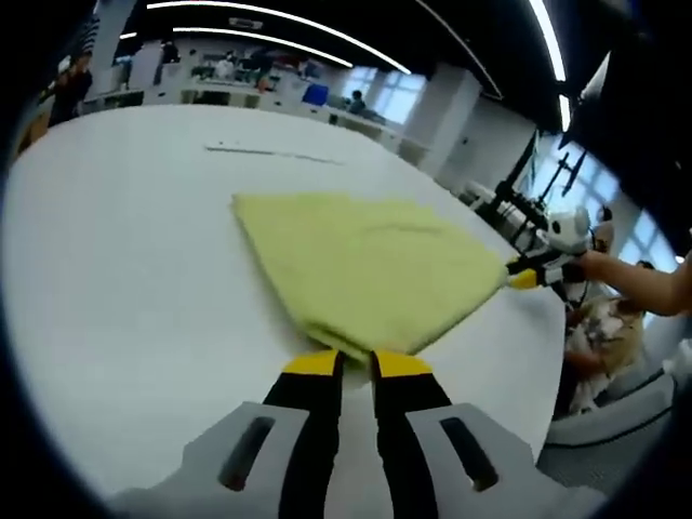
the spot at pixel (x=251, y=372) or the spot at pixel (x=376, y=333) in front	The spot at pixel (x=251, y=372)
spatial distance the spot at pixel (x=295, y=181) to the spot at pixel (x=498, y=321)	0.33 meters
3D dist the spot at pixel (x=303, y=342) to the spot at pixel (x=284, y=107)	2.40 meters
Euclidean distance the spot at pixel (x=247, y=279) to the spot at pixel (x=376, y=333)	0.10 meters
